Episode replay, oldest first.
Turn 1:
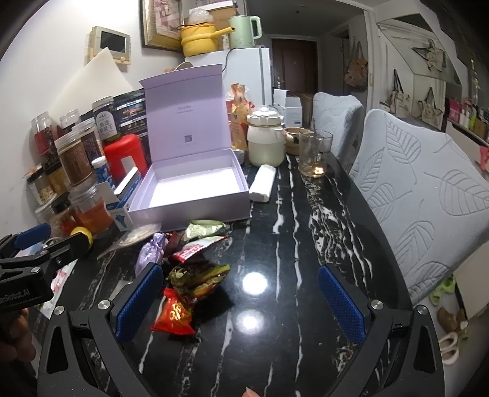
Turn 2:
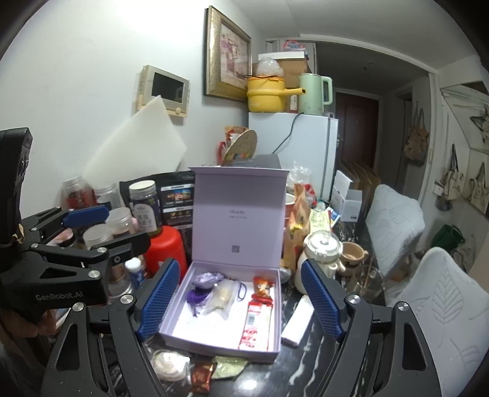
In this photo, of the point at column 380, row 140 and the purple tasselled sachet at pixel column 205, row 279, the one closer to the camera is the purple tasselled sachet at pixel column 205, row 279.
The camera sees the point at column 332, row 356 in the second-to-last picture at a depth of 14.4 cm.
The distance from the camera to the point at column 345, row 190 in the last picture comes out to 72.2 cm.
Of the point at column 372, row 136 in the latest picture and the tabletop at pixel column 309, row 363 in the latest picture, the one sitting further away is the point at column 372, row 136 in the latest picture.
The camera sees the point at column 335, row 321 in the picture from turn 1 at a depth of 17.7 cm.
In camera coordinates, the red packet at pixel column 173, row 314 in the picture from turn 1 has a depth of 17.5 cm.
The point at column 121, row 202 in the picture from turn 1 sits 29.8 cm from the camera.
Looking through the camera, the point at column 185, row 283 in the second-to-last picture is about 19.0 cm away.
